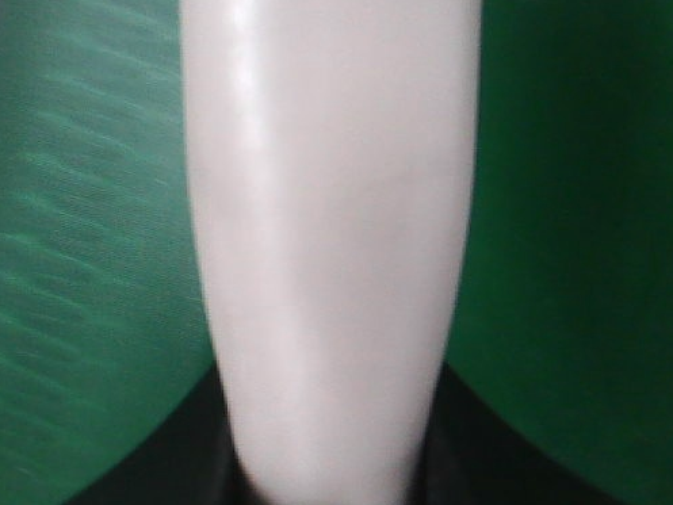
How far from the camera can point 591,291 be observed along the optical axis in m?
0.28

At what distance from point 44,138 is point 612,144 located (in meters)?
0.25

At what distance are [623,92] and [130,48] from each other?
21.5 cm

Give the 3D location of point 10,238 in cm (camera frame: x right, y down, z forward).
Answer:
(-15.5, -0.7, 31.8)

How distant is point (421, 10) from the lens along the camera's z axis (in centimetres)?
7.7

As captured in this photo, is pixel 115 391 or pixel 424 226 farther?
pixel 115 391

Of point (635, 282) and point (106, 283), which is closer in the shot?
point (635, 282)

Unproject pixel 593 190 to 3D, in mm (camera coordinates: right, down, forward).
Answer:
(105, -26, 276)

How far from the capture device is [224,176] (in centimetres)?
8.3

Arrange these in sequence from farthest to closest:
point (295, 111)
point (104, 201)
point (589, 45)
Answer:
point (104, 201) > point (589, 45) > point (295, 111)

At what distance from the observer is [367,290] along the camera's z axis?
0.274 ft

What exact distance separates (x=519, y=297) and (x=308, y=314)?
0.705 ft

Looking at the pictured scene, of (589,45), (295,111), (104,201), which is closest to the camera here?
(295,111)

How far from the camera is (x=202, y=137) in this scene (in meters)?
0.09

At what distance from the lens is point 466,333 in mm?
287

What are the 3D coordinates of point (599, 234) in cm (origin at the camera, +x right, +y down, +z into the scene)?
(10.7, -0.7, 27.6)

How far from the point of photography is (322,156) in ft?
0.26

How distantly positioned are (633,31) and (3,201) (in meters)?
0.29

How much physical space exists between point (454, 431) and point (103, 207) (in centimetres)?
26.0

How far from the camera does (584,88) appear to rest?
274 millimetres

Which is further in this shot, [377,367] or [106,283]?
[106,283]

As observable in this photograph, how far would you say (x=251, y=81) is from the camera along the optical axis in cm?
7.7

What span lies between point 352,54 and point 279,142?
0.043ft
